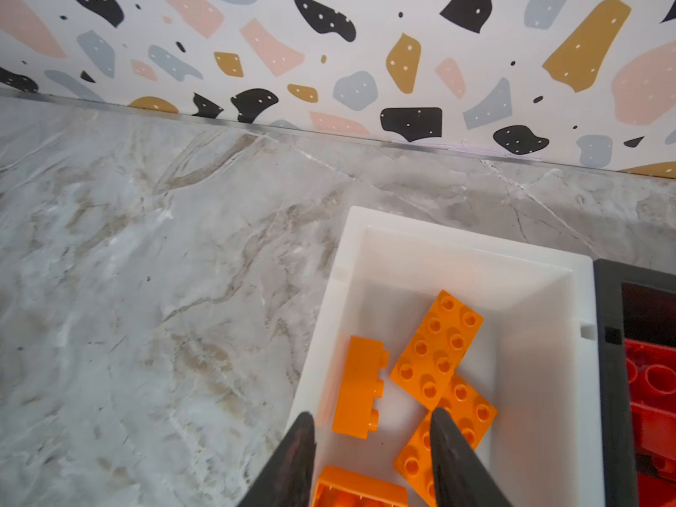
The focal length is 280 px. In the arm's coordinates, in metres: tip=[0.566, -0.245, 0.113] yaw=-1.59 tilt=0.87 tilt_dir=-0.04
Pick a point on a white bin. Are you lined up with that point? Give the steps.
White bin: at (530, 365)
Spot straight below the gripper: (366, 419)
Gap right in the picture: about 0.087 m
Gap up in the picture: about 0.024 m
Picture right, in the arm's axes = (cos(yaw), sin(yaw)) = (cos(-1.59), sin(-1.59)) = (-0.019, -1.000)
Picture up, in the arm's axes = (-sin(yaw), cos(yaw)) = (1.000, -0.019)
Move = gap right * picture right + gap up * picture up = 0.087 * (-0.019, -1.000) + 0.024 * (1.000, -0.019) = (0.022, -0.087) m
New position = tip + move = (0.566, -0.245) + (0.022, -0.087) = (0.588, -0.332) m
Distance to move = sqrt(0.022^2 + (-0.087)^2) = 0.090 m
Lined up (within 0.02 m)? 0.090 >= 0.02, so no
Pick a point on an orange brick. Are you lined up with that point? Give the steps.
Orange brick: at (432, 356)
Spot straight below the gripper: (366, 419)
Gap right in the picture: about 0.040 m
Gap up in the picture: about 0.032 m
Picture right, in the arm's axes = (cos(yaw), sin(yaw)) = (cos(-1.59), sin(-1.59)) = (-0.019, -1.000)
Picture up, in the arm's axes = (-sin(yaw), cos(yaw)) = (1.000, -0.019)
Move = gap right * picture right + gap up * picture up = 0.040 * (-0.019, -1.000) + 0.032 * (1.000, -0.019) = (0.031, -0.041) m
New position = tip + move = (0.566, -0.245) + (0.031, -0.041) = (0.597, -0.286) m
Distance to move = sqrt(0.031^2 + (-0.041)^2) = 0.051 m
Lined up (within 0.02 m)? 0.051 >= 0.02, so no
